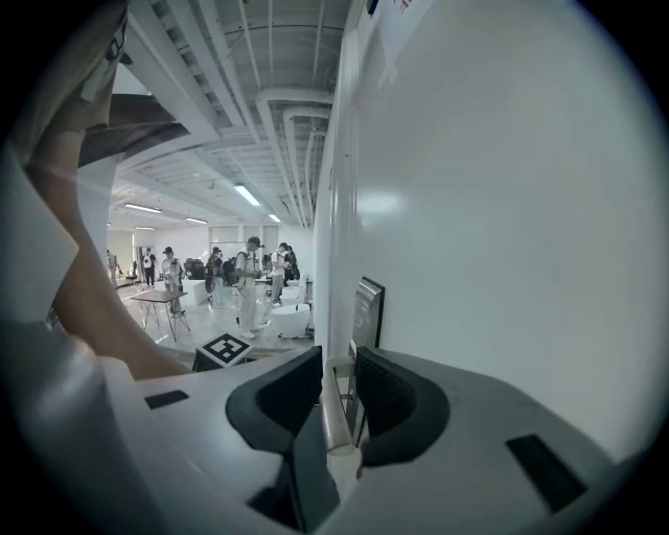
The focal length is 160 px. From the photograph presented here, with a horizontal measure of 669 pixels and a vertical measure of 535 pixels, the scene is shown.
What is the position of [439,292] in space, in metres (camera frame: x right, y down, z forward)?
(0.063, 0.013, 0.089)

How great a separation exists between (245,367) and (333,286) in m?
0.298

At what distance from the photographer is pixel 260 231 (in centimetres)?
405.2

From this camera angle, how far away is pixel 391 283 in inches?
5.97

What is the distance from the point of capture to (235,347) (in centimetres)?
19.9

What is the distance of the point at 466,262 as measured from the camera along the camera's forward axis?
6.9 cm

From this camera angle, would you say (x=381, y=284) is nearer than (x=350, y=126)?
Yes

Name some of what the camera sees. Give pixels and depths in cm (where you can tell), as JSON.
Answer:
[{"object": "lock plate", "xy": [369, 305], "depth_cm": 18.9}, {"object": "door handle", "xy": [332, 406]}]

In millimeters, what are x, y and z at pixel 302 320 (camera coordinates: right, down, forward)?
(-606, 822, 2555)

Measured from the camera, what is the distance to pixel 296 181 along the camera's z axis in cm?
209.7

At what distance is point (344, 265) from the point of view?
31.9cm

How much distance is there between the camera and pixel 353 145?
0.269m

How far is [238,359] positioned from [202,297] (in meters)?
4.836

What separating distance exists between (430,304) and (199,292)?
196.24 inches

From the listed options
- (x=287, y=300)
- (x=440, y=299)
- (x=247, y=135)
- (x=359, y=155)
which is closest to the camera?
(x=440, y=299)

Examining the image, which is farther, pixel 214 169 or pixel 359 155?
pixel 214 169

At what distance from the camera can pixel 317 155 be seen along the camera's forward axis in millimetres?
1510

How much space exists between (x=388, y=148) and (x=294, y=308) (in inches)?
108.48
